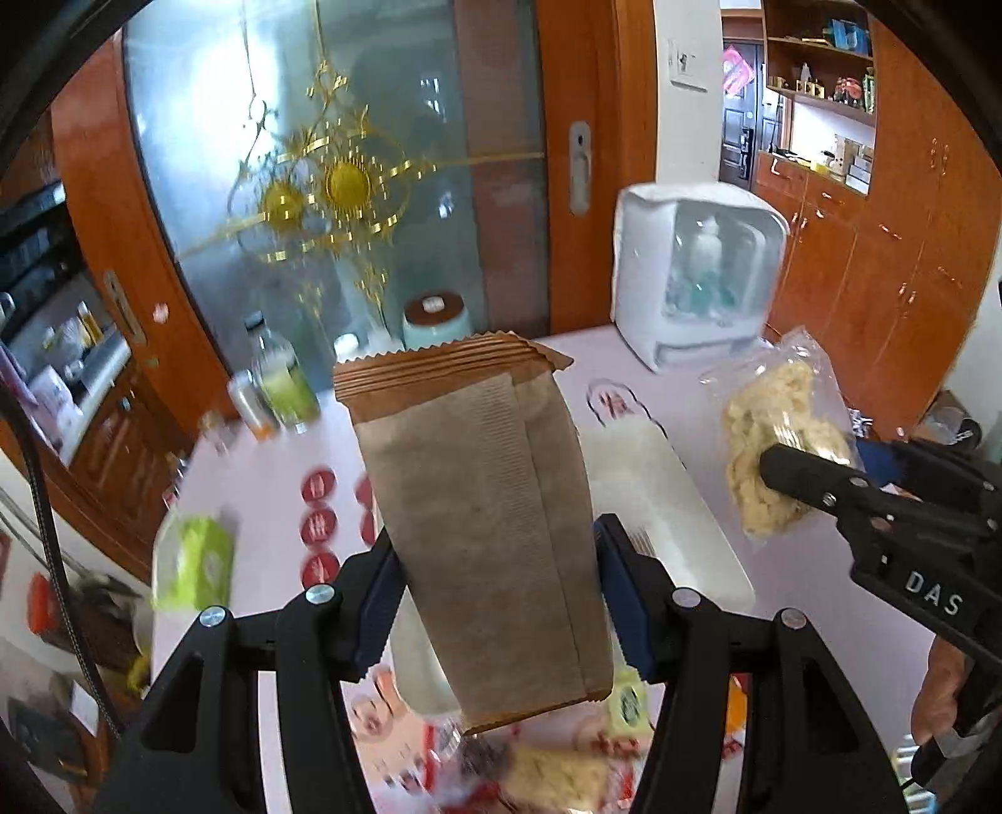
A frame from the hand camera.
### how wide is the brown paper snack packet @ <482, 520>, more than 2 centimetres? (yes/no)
yes

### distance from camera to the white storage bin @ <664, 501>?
40.6 centimetres.

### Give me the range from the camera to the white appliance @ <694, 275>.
About 48.1 centimetres from the camera.

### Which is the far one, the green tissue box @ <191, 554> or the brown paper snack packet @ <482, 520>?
The green tissue box is further.

